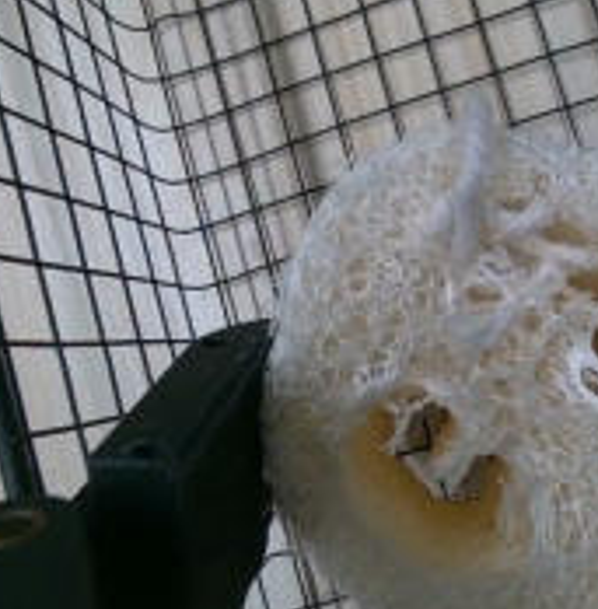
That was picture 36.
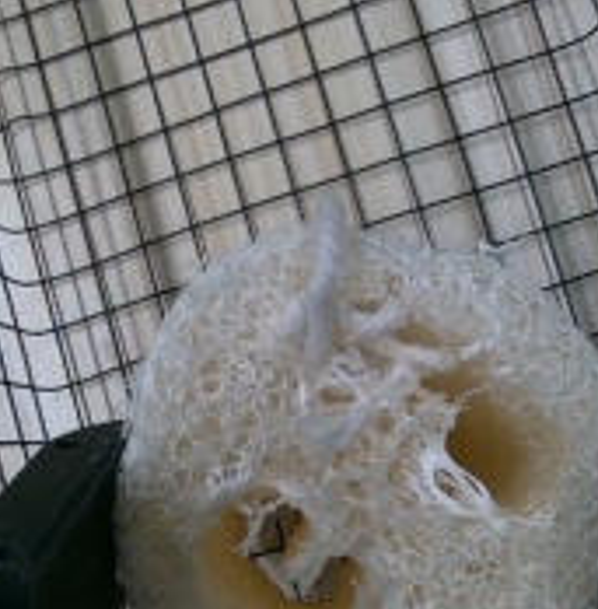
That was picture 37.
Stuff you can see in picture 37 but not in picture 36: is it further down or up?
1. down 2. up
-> 2. up
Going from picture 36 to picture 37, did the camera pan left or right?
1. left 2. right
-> 2. right
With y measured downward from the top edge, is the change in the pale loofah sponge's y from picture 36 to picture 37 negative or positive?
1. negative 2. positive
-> 2. positive
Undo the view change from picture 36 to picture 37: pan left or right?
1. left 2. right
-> 1. left
